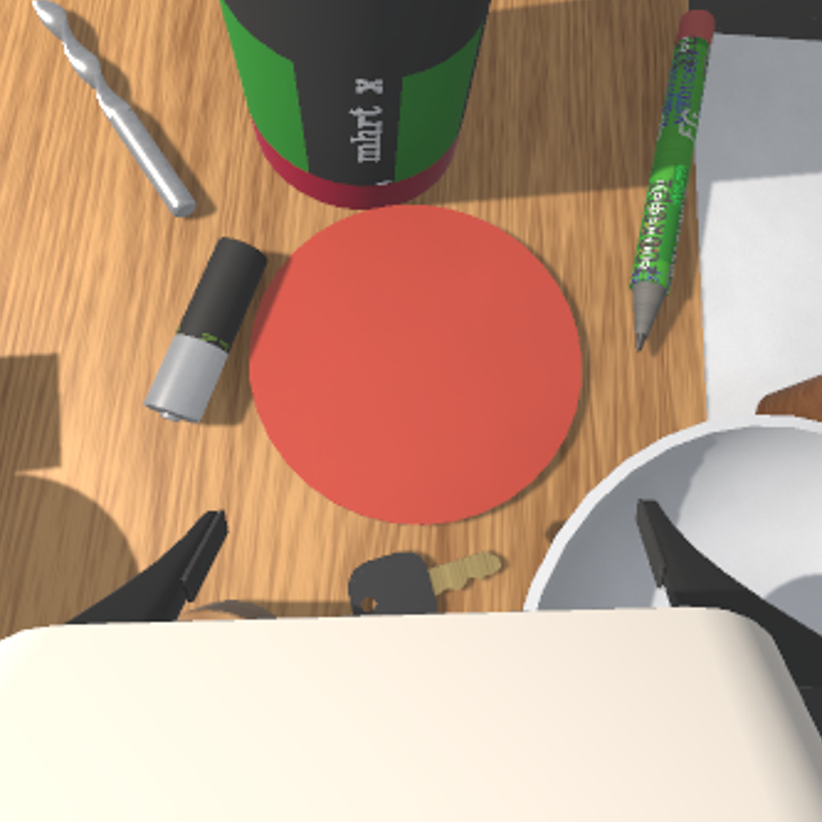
| the drill bit offset from the fingertips along pointing direction | 11.6 centimetres |
| left or right from the jaws to the key | left |
| gripper-closest of the marker and the coaster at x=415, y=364 | the coaster |
| fingertips to the battery | 9.6 centimetres |
| the drill bit lateral displacement relative to the gripper | left: 9.4 centimetres |
| pixel x=11, y=60 in-plane end effector correction | left: 12.9 centimetres and up: 6.7 centimetres |
